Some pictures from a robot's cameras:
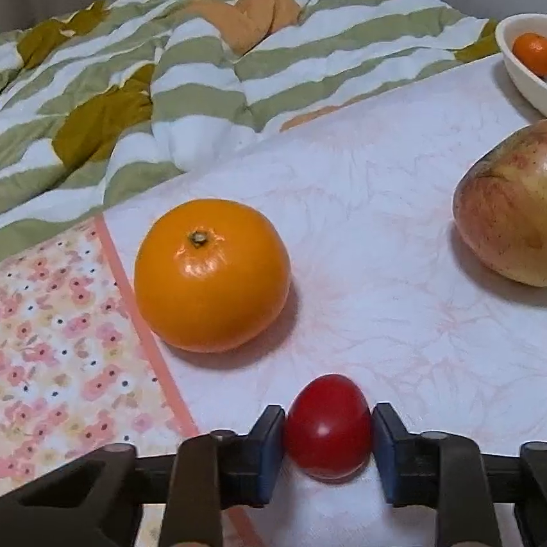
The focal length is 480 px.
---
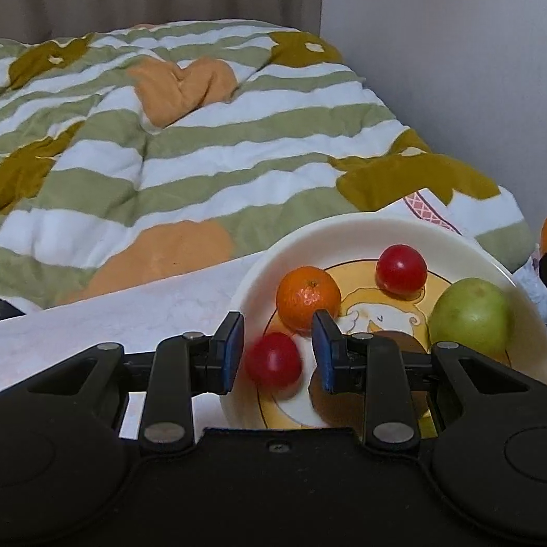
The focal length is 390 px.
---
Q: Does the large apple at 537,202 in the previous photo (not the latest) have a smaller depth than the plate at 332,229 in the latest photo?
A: Yes
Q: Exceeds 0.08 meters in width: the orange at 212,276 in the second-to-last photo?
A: No
